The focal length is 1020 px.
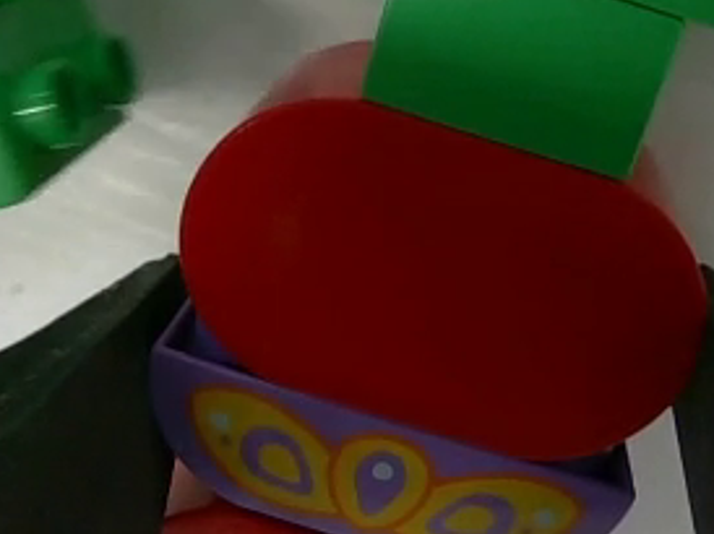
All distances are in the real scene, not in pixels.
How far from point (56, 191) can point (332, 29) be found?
4.9 centimetres

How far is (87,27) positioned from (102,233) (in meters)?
0.04

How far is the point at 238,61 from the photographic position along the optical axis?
14.5cm

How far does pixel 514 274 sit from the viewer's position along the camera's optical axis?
117 mm

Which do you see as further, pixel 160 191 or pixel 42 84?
pixel 160 191

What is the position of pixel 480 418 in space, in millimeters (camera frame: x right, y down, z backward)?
(15, 18, -125)

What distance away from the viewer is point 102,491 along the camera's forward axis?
0.12 meters

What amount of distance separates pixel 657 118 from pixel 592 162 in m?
0.03

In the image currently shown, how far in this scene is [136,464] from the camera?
12.9 centimetres

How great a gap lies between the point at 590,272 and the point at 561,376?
14 millimetres

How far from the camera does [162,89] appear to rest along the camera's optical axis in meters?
0.15

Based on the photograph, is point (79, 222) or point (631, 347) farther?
point (79, 222)

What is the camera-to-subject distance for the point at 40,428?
4.00 inches

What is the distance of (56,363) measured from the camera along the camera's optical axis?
0.367ft

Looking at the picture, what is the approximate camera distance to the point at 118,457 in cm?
12.3

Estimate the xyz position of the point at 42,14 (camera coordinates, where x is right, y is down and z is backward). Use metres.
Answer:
(-0.034, -0.028, -0.115)

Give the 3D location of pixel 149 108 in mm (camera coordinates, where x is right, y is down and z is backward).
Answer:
(-30, -23, -150)

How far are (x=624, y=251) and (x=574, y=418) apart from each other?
22 millimetres

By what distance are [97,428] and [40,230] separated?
54mm

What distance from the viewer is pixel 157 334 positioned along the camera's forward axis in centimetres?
13.5
